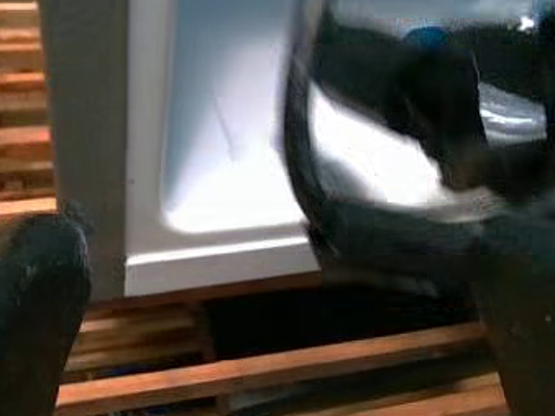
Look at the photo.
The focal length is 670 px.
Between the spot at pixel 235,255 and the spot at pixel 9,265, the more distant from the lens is the spot at pixel 235,255.
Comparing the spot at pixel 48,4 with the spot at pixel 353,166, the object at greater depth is the spot at pixel 353,166.
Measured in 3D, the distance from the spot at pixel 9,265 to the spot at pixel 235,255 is 17.7 cm.
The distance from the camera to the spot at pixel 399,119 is 20.8 cm.
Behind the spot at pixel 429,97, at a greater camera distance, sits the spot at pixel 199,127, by 8.1 cm.
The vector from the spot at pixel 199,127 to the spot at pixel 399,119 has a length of 9.4 cm.
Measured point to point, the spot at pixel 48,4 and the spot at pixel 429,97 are 10.5 cm apart.
